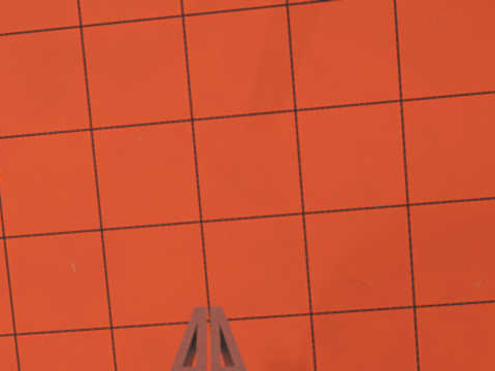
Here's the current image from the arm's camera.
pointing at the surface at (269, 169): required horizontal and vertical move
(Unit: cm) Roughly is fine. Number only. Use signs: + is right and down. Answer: (2, -3)
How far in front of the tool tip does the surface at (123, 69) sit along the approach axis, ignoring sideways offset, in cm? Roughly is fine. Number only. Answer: 4
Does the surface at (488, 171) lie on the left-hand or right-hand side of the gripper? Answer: right
